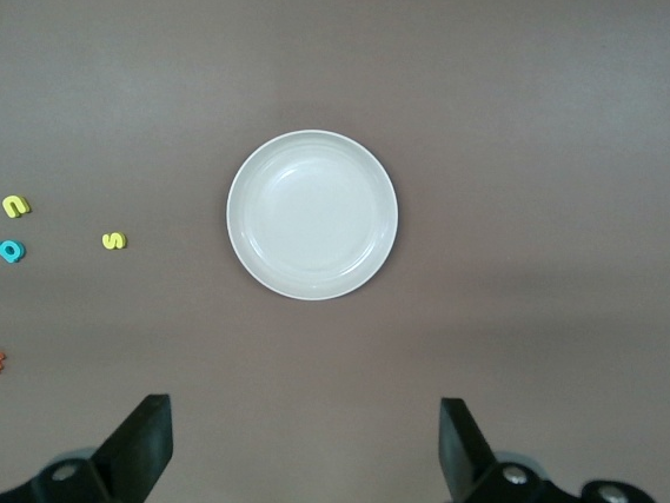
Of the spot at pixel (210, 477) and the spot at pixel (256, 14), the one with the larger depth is the spot at pixel (210, 477).
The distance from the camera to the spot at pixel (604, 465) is 0.607 metres.
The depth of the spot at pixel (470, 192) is 0.542 metres.
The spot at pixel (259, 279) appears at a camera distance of 0.547 metres.
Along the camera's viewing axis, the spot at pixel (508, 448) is 0.604 metres out.
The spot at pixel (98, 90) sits 0.526 metres from the camera.
